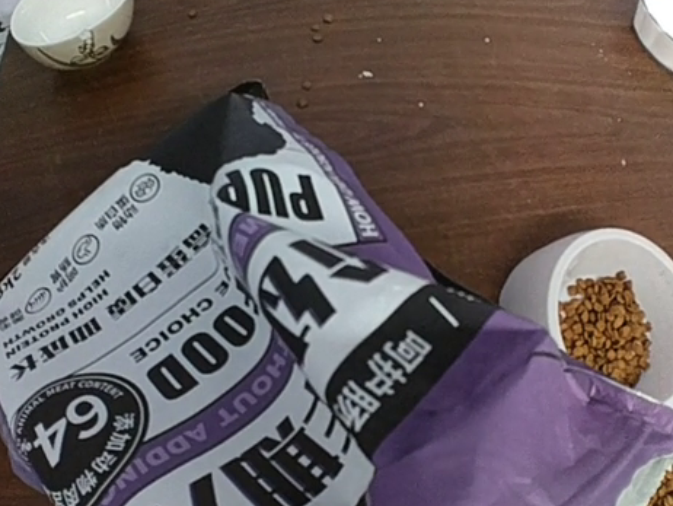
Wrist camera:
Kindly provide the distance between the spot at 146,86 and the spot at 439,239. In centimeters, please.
28.1 centimeters.

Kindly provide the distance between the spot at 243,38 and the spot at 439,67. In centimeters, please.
18.1 centimeters.

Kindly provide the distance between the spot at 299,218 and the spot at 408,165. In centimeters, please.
22.9 centimeters.

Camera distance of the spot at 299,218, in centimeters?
16.7 centimeters.

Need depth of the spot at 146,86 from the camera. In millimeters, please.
394 millimeters.

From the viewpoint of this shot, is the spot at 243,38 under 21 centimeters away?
Nope.

